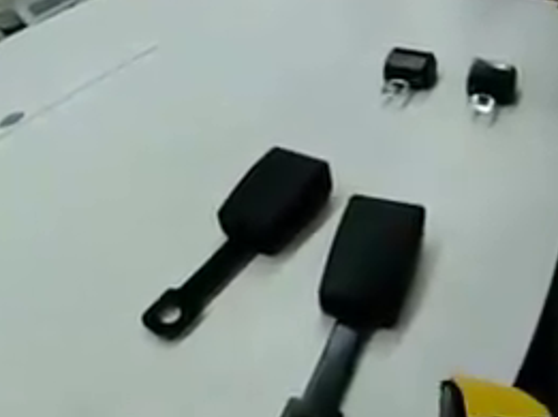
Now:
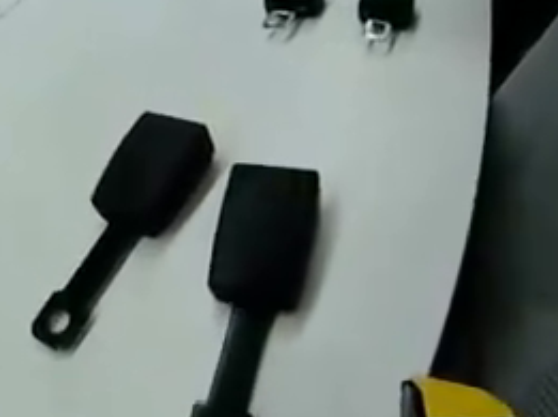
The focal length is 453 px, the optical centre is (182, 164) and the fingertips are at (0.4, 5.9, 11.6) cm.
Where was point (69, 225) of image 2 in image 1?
[183, 239]
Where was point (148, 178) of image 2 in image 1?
[271, 202]
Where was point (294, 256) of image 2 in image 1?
[397, 279]
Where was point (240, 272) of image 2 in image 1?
[350, 285]
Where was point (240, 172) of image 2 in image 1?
[356, 202]
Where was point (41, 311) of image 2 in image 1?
[154, 304]
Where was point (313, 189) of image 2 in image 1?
[419, 222]
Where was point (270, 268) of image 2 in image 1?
[375, 287]
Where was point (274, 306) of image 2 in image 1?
[374, 323]
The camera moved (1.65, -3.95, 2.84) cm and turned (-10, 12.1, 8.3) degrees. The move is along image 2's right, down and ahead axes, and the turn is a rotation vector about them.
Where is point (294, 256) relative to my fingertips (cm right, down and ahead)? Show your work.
In image 1: (397, 279)
Lens distortion: significant, but it mostly cancels in the depth
Without the rotation = (397, 279) rotated by (10, -12.1, -8.3) degrees = (293, 170)
Parallax in y = 170 − 256 = -86 px
Pixels from centre = 170 − 164 = 6 px
Depth = (focal length × move down − pixels from centre × move ahead) / parallax = (453 × (-3.95) − 6 × 2.84) / (-86) = (-1789.35 − 17.04) / (-86) = -1806.39 / (-86) = 21.0 cm
Right of the camera ≈ 5.4 cm
Down from the camera ≈ 4.4 cm
From the fingertips = (right, down, depth) − fingertips = (5.4, 4.4, 21.0) − (0.4, 5.9, 11.6) = (5.0, -1.5, 9.4) cm
Is that point where the fingertips would close? no
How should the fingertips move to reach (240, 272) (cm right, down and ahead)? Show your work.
In image 1: (350, 285)
Lens distortion: significant, but it mostly cancels in the depth
Without the rotation = (350, 285) rotated by (10, -12.1, -8.3) degrees = (254, 182)
Parallax in y = 182 − 272 = -90 px
Pixels from centre = 182 − 164 = 18 px
Depth = (focal length × move down − pixels from centre × move ahead) / parallax = (453 × (-3.95) − 18 × 2.84) / (-90) = (-1789.35 − 51.12) / (-90) = -1840.47 / (-90) = 20.4 cm
Right of the camera ≈ 2.7 cm
Down from the camera ≈ 5.0 cm
From the fingertips = (right, down, depth) − fingertips = (2.7, 5.0, 20.4) − (0.4, 5.9, 11.6) = (2.3, -0.9, 8.8) cm
Is that point where the fingertips would close? no
